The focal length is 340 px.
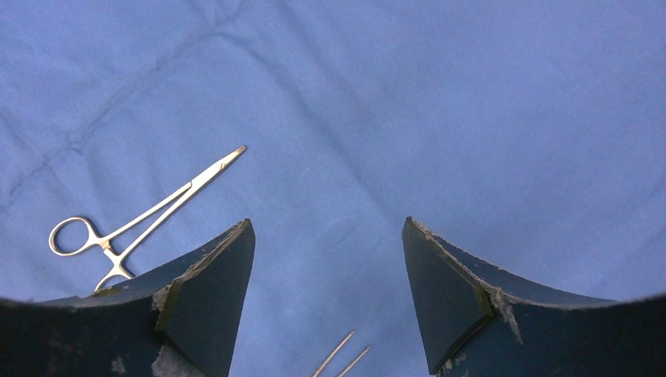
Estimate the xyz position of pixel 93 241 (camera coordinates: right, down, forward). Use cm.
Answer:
(-15.7, 3.4, 22.2)

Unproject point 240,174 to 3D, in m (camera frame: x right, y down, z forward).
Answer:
(-0.062, -0.010, 0.233)

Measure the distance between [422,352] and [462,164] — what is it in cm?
13.3

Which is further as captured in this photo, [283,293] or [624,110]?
[624,110]

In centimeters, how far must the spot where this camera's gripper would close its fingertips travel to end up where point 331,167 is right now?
9.3

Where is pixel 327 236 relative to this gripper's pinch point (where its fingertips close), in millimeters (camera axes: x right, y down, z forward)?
(-1, 15, 83)

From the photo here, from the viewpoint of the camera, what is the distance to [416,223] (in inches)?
5.32

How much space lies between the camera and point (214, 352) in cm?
9.9

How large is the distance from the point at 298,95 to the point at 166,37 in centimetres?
10.1

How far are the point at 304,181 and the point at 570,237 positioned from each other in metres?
0.195

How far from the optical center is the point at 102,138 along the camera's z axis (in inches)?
9.00

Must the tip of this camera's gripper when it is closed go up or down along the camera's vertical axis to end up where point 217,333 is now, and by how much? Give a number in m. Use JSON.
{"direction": "down", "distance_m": 0.026}

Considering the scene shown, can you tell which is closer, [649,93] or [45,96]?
[45,96]

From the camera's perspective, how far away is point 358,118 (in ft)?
0.788

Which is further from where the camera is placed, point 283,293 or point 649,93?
point 649,93

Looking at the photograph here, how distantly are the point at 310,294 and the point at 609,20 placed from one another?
0.998 ft

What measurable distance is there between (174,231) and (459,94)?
0.222 metres

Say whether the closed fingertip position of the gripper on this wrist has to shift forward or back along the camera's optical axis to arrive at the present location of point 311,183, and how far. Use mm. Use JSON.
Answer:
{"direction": "forward", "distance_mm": 85}

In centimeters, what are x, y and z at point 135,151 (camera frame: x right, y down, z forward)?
(-13.3, -2.6, 23.0)

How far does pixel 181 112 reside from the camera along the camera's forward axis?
0.233 m

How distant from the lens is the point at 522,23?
25.4cm

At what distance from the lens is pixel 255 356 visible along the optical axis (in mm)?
225

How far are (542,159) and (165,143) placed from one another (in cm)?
26.8

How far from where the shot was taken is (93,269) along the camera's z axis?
22.2 cm

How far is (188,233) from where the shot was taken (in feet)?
0.747
